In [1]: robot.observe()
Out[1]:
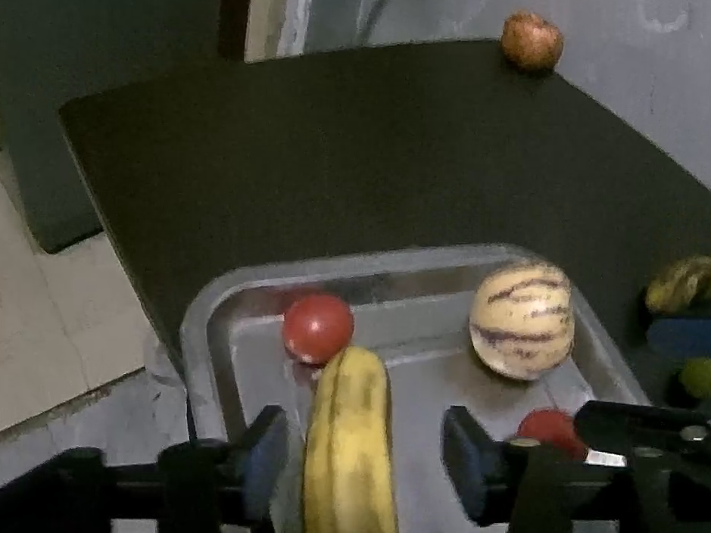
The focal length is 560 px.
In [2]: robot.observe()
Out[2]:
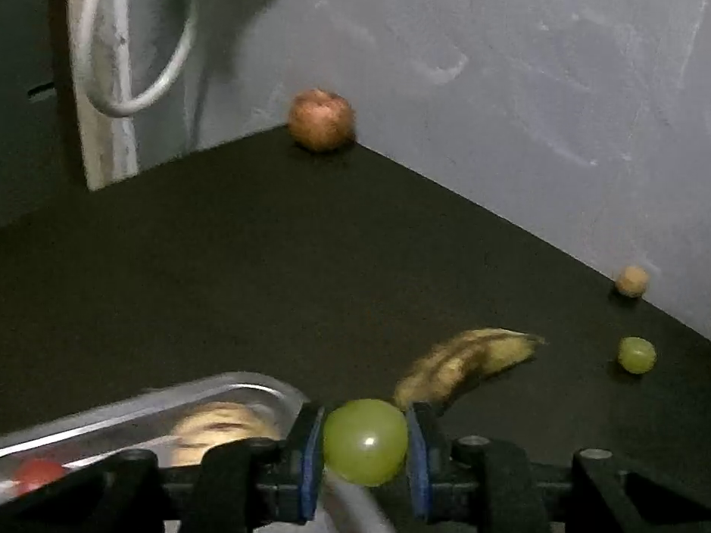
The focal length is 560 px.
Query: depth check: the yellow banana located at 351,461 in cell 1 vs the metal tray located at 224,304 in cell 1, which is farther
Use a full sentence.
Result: Of the yellow banana located at 351,461 in cell 1 and the metal tray located at 224,304 in cell 1, the camera is farther from the metal tray.
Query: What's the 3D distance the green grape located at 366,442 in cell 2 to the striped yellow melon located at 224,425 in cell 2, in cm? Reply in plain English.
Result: Straight-line distance, the green grape located at 366,442 in cell 2 to the striped yellow melon located at 224,425 in cell 2: 10.7 cm.
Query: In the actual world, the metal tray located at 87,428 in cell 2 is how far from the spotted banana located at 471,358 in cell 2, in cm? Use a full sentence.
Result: A string stretched from the metal tray located at 87,428 in cell 2 to the spotted banana located at 471,358 in cell 2 would measure 21.6 cm.
